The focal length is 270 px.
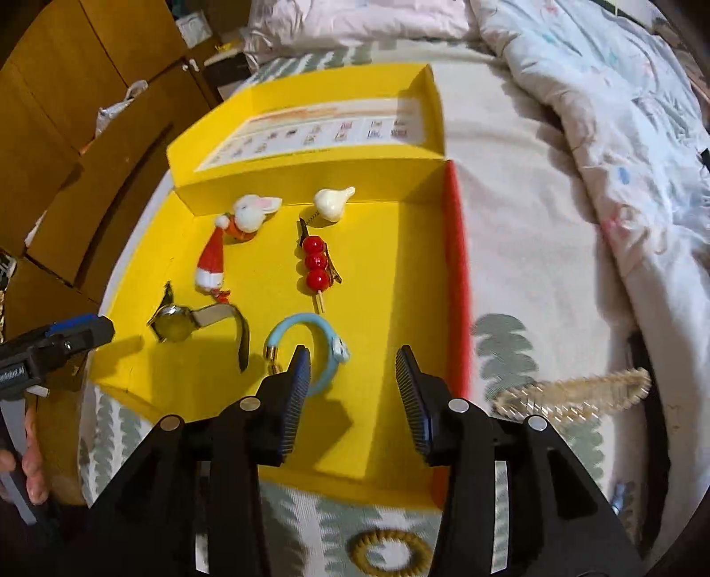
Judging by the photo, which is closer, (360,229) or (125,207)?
(360,229)

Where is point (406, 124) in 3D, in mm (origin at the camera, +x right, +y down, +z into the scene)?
(62, -180, 265)

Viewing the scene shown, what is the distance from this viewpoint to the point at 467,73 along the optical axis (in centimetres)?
38.6

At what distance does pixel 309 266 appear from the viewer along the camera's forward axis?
8.67 inches

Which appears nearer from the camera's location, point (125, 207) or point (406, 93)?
point (406, 93)

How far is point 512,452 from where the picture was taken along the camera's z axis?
0.197ft

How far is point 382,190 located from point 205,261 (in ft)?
0.596

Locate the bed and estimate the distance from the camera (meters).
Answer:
(510, 249), 0.216 meters

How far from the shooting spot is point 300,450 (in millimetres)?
165

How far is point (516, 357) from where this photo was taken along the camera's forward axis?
6.76 inches

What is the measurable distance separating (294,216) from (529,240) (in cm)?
23.5

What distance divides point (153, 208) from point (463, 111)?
51.2 centimetres

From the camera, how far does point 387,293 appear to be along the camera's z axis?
213mm

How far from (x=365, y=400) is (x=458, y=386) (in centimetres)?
7.0

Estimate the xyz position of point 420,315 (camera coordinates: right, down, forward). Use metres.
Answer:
(0.052, 0.022, 0.199)

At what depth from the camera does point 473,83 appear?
36.3 cm

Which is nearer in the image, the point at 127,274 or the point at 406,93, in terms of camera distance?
the point at 127,274

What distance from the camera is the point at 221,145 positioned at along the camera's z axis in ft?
1.088
